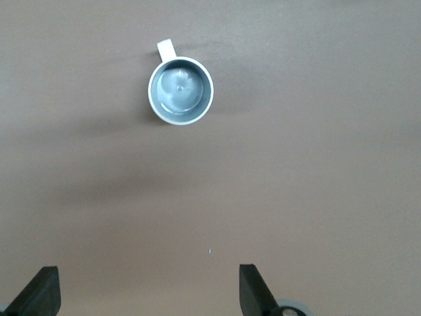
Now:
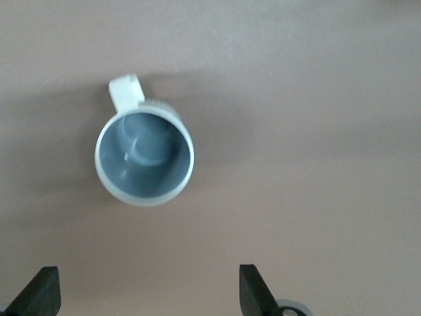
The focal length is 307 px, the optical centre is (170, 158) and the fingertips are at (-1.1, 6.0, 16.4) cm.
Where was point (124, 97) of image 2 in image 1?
[167, 54]
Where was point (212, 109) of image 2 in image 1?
[226, 71]
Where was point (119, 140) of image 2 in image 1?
[159, 92]
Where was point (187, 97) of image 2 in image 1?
[208, 62]
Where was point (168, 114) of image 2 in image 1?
[198, 64]
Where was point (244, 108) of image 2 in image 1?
[249, 70]
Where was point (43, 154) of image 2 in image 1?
[102, 105]
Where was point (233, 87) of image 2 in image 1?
[241, 54]
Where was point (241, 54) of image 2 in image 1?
[246, 30]
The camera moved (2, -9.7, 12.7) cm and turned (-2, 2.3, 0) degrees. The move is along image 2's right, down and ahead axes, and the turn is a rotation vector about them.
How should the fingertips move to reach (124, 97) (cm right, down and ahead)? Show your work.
Same point in image 1: (167, 54)
Lens distortion: small
With the camera's turn undone = (167, 54) rotated by (2, -2.3, 0) degrees = (155, 42)
Disparity in y = 42 - 97 = -55 px
Pixels from centre = 42 - 158 = -116 px
Depth = (focal length · move down - pixels from centre · move ahead) / disparity = (307 · (-9.7) - (-116) · 12.7) / (-55) = (-2977.9 - (-1473.2)) / (-55) = -1504.7 / (-55) = 27.4 cm
Right of the camera = (x - centre x) · depth / focal length = (124 - 170) · 27.4 / 307 = -4.1 cm
Down from the camera = (y - centre y) · depth / focal length = (97 - 158) · 27.4 / 307 = -5.4 cm
From the fingertips = (right, down, depth) - fingertips = (-4.1, -5.4, 27.4) - (-1.1, 6.0, 16.4) = (-3.0, -11.4, 11.0) cm
Is that point where the fingertips would close? no
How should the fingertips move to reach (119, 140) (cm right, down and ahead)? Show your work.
Same point in image 1: (159, 92)
Lens distortion: small
With the camera's turn undone = (159, 92) rotated by (2, -2.3, 0) degrees = (146, 81)
Disparity in y = 81 - 140 = -59 px
Pixels from centre = 81 - 158 = -77 px
Depth = (focal length · move down - pixels from centre · move ahead) / disparity = (307 · (-9.7) - (-77) · 12.7) / (-59) = (-2977.9 - (-977.9)) / (-59) = -2000 / (-59) = 33.9 cm
Right of the camera = (x - centre x) · depth / focal length = (119 - 170) · 33.9 / 307 = -5.6 cm
Down from the camera = (y - centre y) · depth / focal length = (140 - 158) · 33.9 / 307 = -2.0 cm
From the fingertips = (right, down, depth) - fingertips = (-5.6, -2.0, 33.9) - (-1.1, 6.0, 16.4) = (-4.5, -8.0, 17.5) cm
Is that point where the fingertips would close? no
